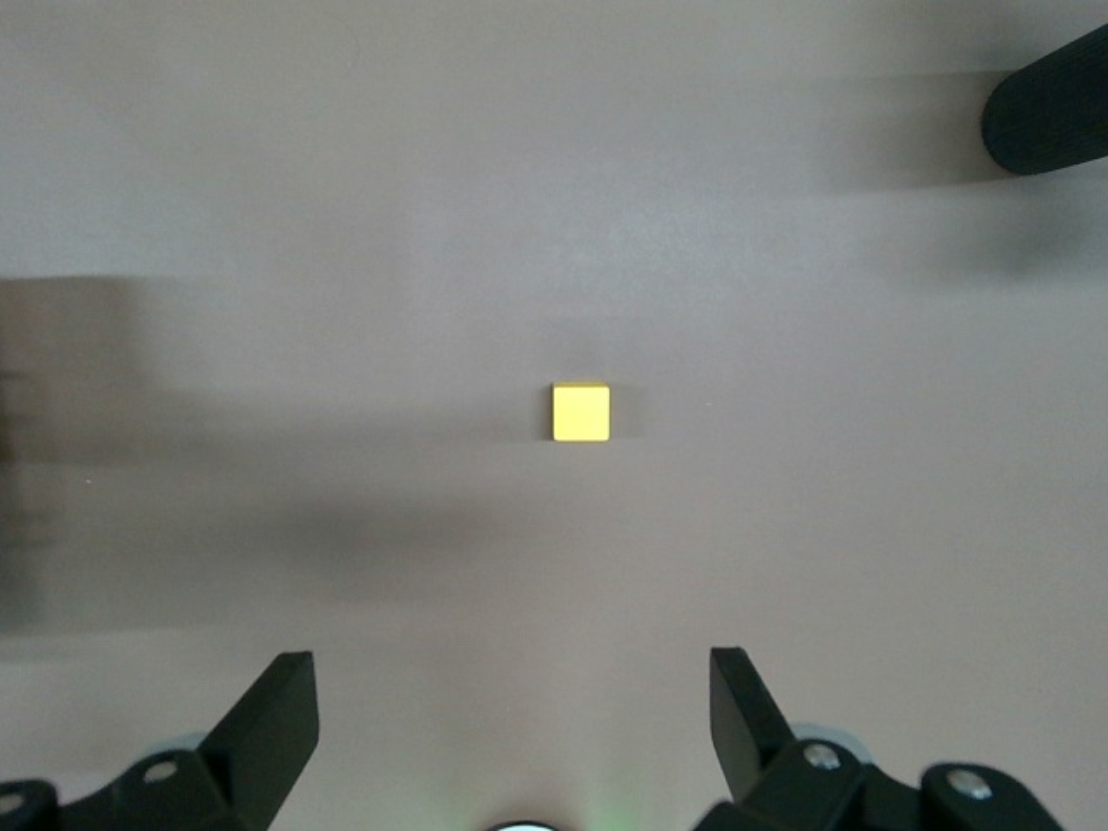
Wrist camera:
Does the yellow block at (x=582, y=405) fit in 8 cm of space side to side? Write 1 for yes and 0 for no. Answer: 1
